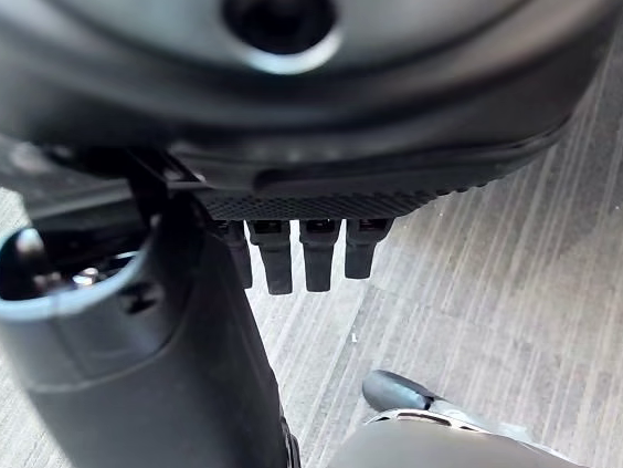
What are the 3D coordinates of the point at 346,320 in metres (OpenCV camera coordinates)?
(0.060, 0.152, 0.577)

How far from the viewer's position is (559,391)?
0.51 metres

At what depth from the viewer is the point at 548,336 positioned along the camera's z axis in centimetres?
53.3

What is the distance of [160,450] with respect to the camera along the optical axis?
0.07 m

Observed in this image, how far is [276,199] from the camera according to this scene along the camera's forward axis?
74 mm

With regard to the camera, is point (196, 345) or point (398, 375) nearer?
point (196, 345)

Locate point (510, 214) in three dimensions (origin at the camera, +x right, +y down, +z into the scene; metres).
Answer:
(0.356, -0.035, 0.599)

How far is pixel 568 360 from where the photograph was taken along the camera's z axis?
520 mm

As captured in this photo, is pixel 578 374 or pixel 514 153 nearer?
pixel 514 153

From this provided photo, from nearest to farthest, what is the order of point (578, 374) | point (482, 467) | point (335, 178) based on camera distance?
point (335, 178)
point (482, 467)
point (578, 374)

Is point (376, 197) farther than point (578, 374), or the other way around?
point (578, 374)

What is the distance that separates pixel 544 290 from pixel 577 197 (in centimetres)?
18.5

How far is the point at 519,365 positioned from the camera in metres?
0.53

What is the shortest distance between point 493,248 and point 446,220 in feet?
0.30

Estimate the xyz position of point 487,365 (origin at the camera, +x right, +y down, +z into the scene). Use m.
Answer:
(0.284, 0.213, 0.530)

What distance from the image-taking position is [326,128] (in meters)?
0.05

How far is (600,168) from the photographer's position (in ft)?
2.01

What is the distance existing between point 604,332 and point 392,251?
0.35 m

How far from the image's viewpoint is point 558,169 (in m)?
0.62

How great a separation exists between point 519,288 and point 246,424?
0.61 m

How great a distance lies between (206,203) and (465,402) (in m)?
0.59

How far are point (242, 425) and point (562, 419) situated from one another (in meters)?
0.63

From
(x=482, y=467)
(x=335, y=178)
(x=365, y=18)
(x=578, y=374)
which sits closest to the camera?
(x=365, y=18)
